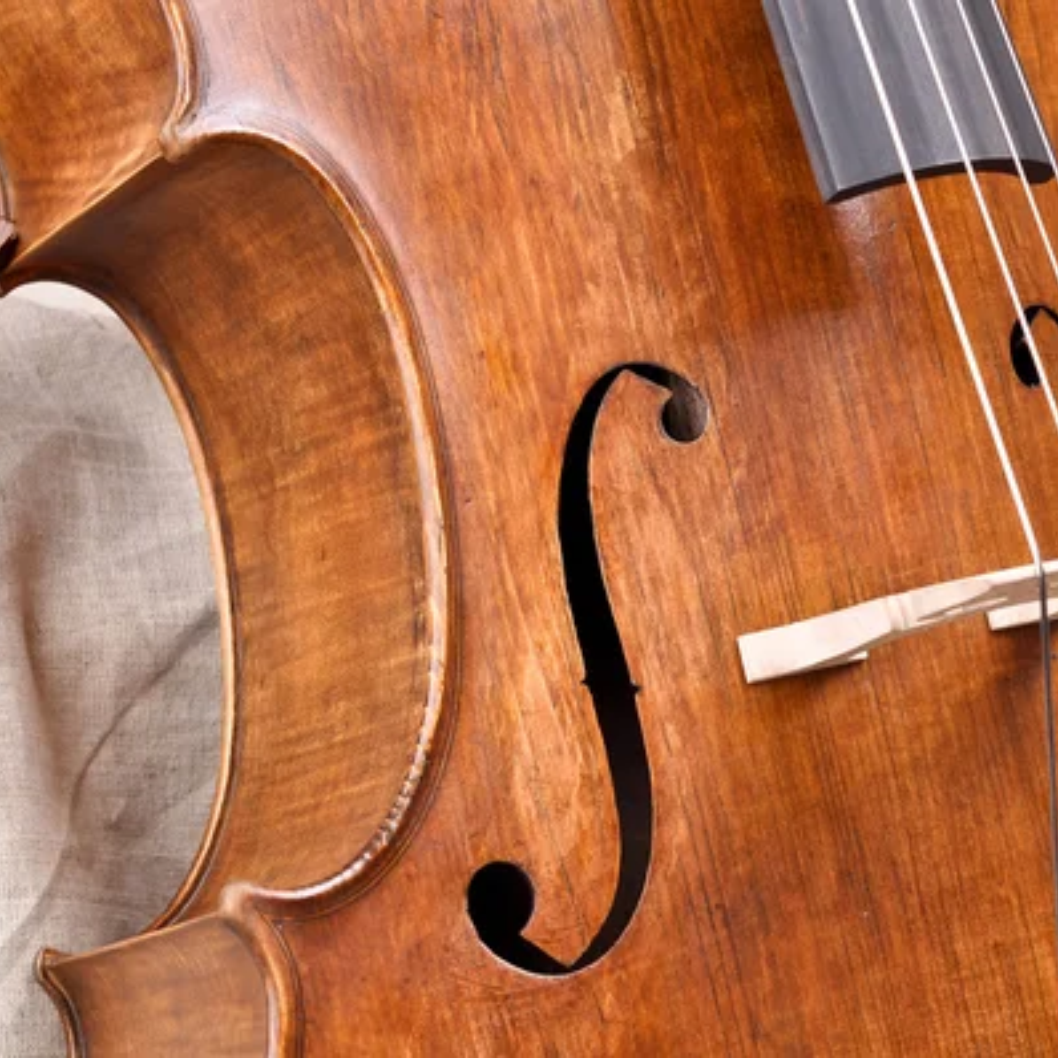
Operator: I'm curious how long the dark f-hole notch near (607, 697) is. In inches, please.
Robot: 5.2 inches
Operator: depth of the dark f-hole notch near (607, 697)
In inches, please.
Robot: 27.7 inches
